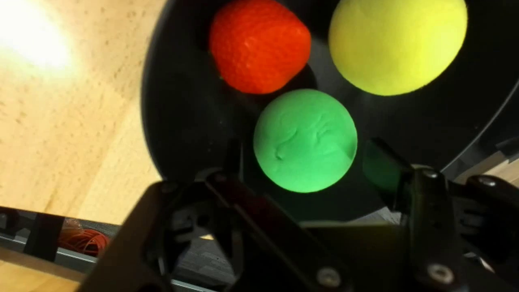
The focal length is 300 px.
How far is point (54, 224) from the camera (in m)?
0.61
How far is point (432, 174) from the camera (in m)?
0.11
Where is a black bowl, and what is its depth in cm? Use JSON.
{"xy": [429, 122], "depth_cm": 18.4}
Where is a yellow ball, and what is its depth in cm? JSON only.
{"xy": [395, 37], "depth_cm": 12.2}
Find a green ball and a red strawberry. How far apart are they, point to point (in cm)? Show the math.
Green ball: at (305, 133), depth: about 14.9 cm
Red strawberry: at (260, 37), depth: about 12.0 cm
Gap across the image: about 4.3 cm
Depth gap = 14.9 - 12.0 = 2.9 cm
Straight-line distance = sqrt(gap across the image^2 + depth gap^2) = sqrt(4.3^2 + 2.9^2) = 5.2 cm
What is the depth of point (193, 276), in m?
2.04
